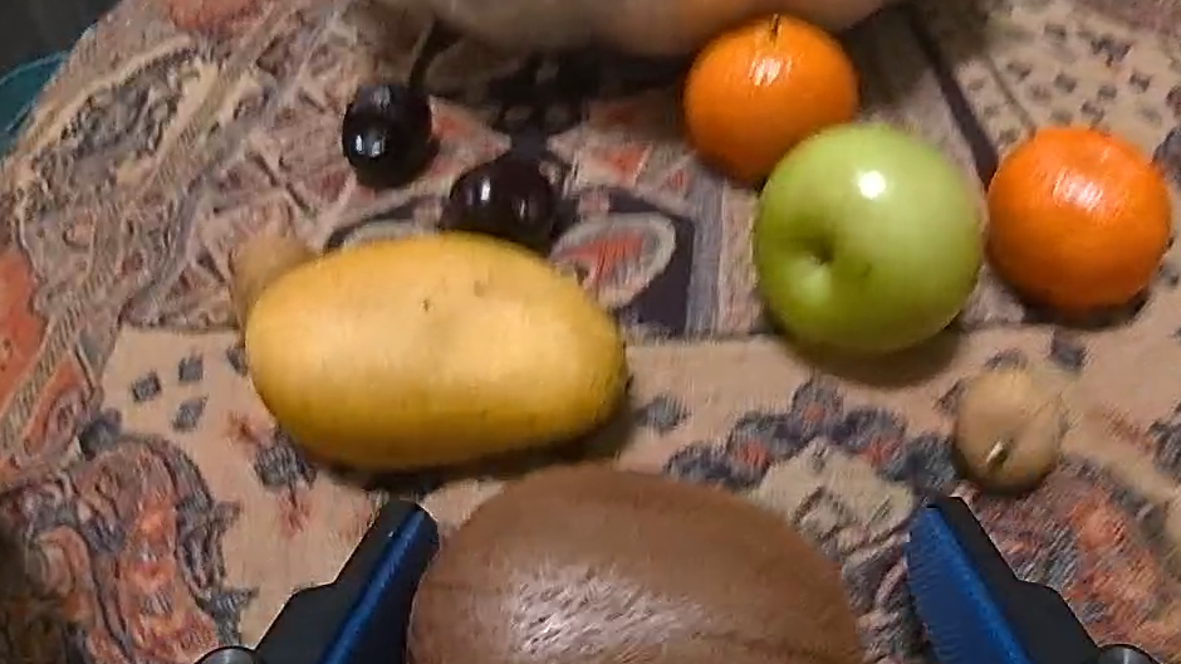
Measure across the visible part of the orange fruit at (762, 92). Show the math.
Physical span ≈ 4.7 cm
Endpoints: (691, 142), (836, 41)
Span in pixels = √((836 - 691)² + (142 - 41)²) = 177 px
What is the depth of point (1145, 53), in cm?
25.0
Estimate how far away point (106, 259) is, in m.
0.20
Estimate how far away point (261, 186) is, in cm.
21.4
